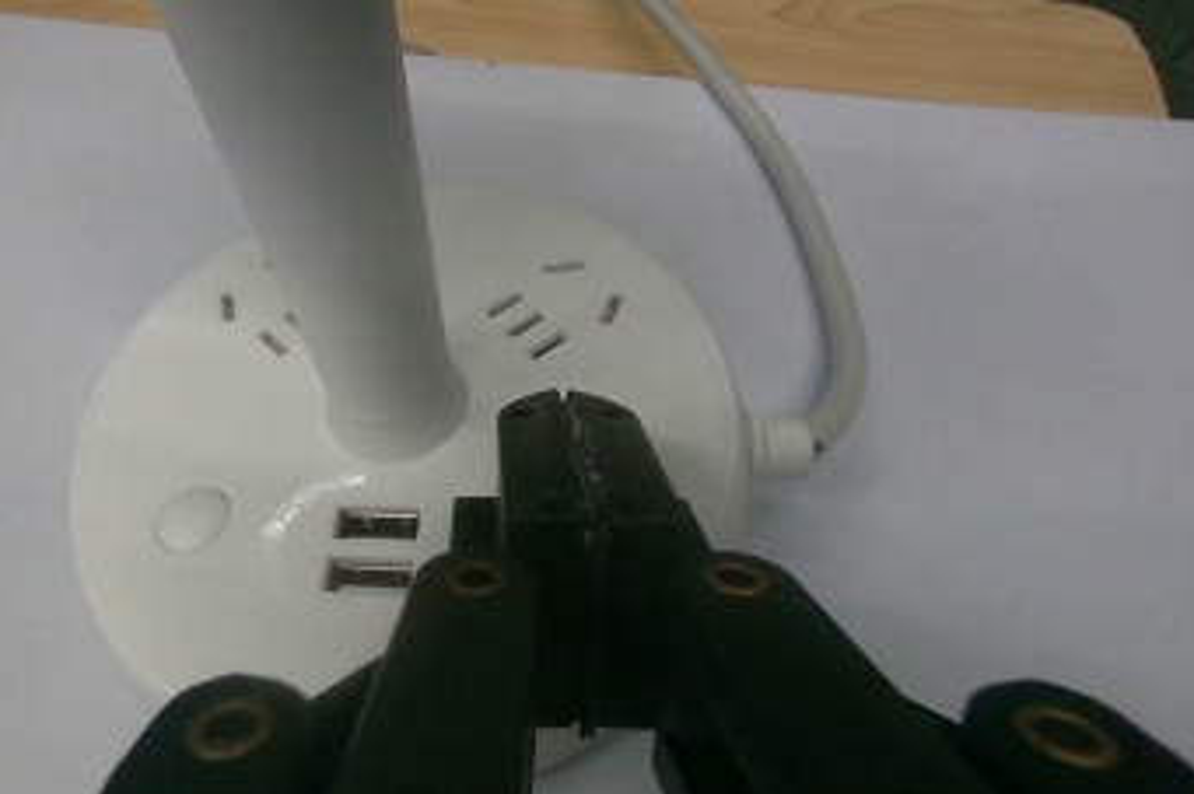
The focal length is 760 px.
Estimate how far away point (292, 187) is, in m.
0.083
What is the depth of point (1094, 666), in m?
0.127
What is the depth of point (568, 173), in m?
0.206
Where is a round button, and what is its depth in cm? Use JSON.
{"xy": [190, 519], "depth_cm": 12.3}
